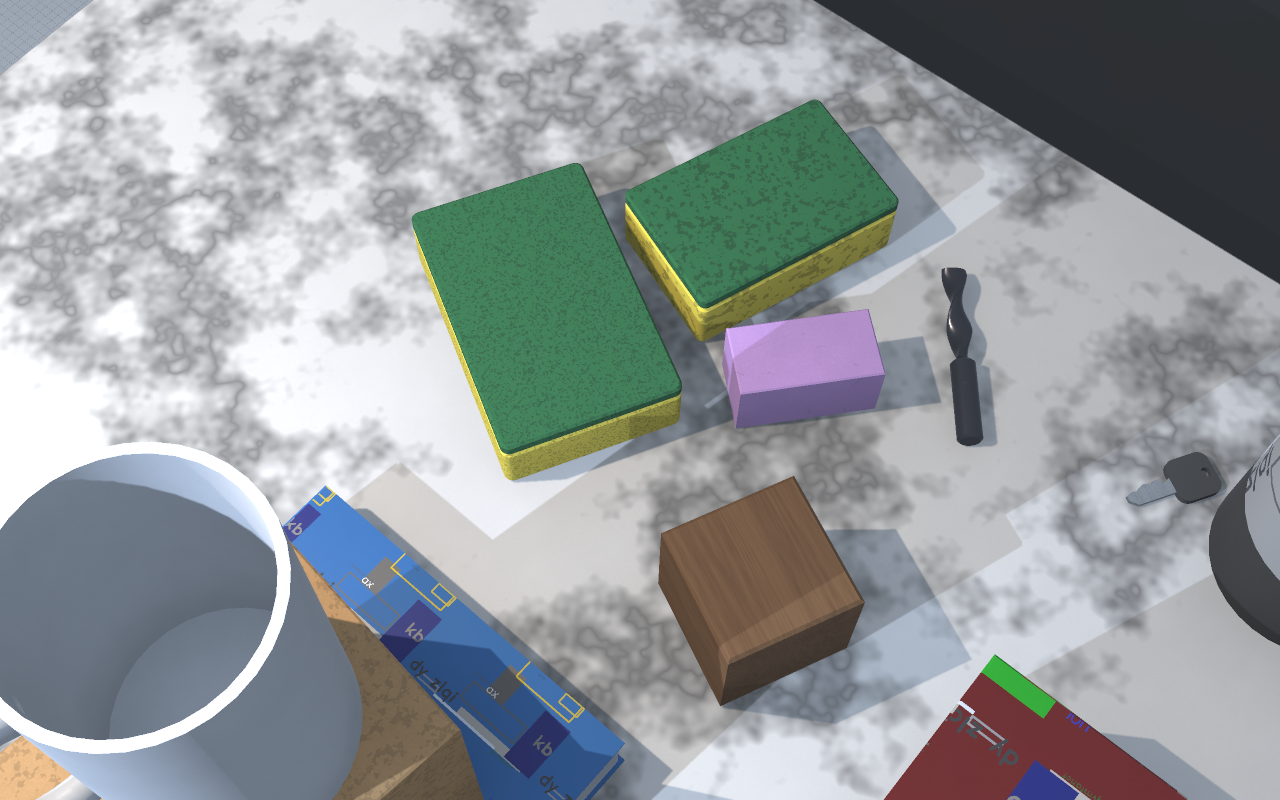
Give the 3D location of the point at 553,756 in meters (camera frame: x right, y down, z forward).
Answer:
(-0.030, 0.122, 0.544)

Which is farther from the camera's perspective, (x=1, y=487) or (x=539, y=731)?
(x=1, y=487)

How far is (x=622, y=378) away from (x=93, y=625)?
236 millimetres

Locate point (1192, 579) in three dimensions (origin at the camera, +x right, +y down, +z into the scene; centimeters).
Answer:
(20.9, 6.8, 60.1)

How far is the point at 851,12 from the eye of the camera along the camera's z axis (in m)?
1.190

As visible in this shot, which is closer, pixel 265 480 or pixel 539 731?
pixel 539 731

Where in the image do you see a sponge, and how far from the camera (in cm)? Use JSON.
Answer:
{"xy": [547, 320], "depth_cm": 61.4}

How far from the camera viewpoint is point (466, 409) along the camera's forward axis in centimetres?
63.1

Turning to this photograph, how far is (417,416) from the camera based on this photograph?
2.064ft

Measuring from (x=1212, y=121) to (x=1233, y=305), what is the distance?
41.9 cm

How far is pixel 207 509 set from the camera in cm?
40.0

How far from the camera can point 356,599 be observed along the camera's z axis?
569 millimetres

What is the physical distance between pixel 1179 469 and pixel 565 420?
240 mm

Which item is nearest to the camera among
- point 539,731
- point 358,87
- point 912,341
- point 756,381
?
point 539,731

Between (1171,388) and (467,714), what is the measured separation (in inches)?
12.15

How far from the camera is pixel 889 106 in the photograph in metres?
0.701

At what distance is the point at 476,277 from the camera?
622 millimetres

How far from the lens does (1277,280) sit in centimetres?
109.7
